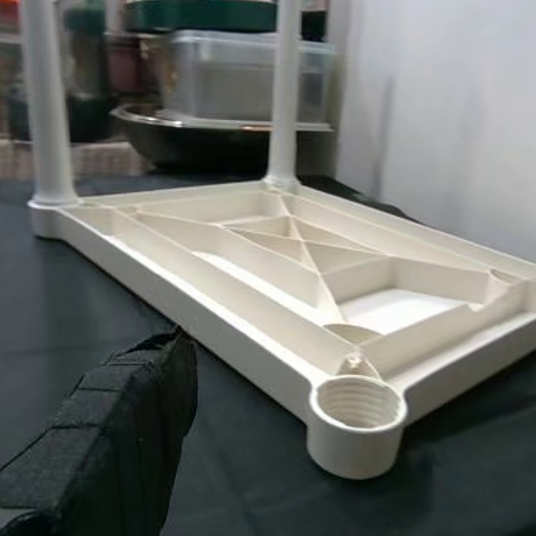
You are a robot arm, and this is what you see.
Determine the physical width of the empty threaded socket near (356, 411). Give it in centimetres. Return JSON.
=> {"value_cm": 5.1}
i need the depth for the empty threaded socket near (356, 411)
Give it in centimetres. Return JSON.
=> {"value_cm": 30.5}
